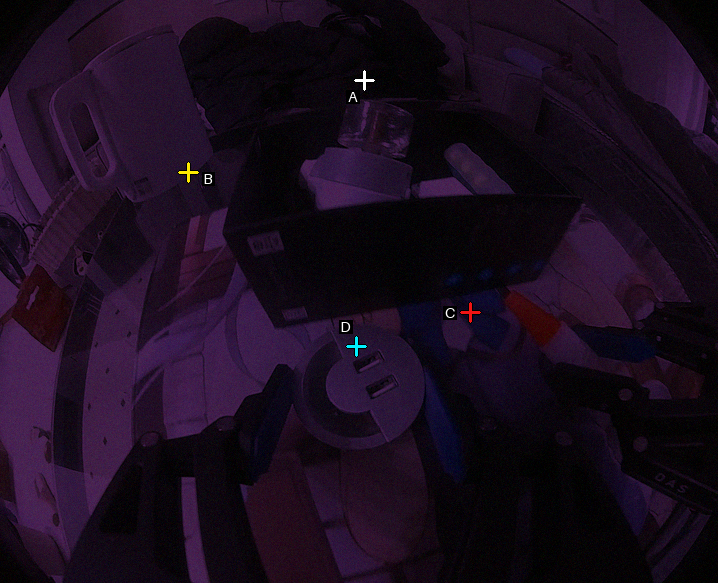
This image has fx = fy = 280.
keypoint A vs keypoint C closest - Keypoint C
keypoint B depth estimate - 0.273 m
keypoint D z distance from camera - 0.116 m
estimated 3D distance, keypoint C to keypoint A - 0.723 m
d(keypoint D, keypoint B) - 0.318 m
